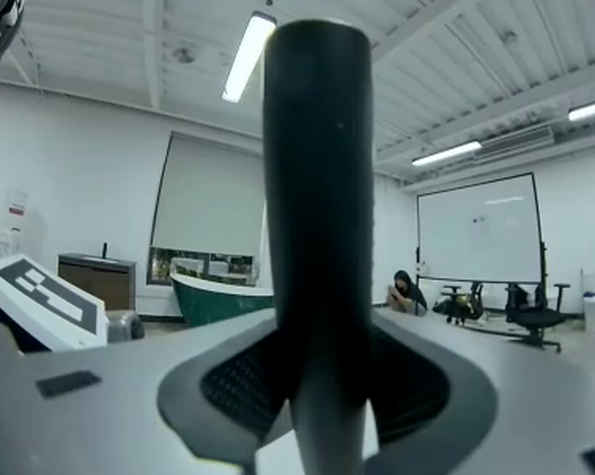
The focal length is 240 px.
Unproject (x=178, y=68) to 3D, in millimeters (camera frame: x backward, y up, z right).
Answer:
(-2016, 1699, -1329)

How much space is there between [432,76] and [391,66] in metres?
0.465

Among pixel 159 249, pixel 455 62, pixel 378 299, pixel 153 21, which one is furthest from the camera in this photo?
pixel 378 299

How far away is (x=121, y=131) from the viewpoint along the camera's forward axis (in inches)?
99.22

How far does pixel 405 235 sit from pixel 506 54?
12.261 ft

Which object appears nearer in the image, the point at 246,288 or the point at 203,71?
the point at 203,71

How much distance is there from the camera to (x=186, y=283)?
2.359 m

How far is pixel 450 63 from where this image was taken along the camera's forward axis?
1542 millimetres

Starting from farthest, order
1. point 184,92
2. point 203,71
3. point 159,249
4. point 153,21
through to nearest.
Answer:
point 159,249 → point 184,92 → point 203,71 → point 153,21

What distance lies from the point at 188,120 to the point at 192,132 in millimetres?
197

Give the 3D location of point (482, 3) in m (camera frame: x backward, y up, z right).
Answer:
(-0.857, 1.635, 1.297)

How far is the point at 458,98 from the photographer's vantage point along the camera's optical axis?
6.573ft

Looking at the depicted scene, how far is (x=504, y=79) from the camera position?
150.7cm

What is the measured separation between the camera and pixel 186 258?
3.127 meters

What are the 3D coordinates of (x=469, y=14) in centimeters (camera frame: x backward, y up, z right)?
(-98.8, 163.0, 126.2)

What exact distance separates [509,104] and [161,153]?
170.15 inches

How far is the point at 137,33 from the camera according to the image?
1.485 m

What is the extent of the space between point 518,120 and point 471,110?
0.763 metres

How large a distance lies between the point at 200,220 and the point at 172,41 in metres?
2.171

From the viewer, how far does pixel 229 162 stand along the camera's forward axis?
128.06 inches

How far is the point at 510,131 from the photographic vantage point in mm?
2325

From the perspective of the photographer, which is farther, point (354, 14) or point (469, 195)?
point (469, 195)

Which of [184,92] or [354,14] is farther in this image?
[184,92]
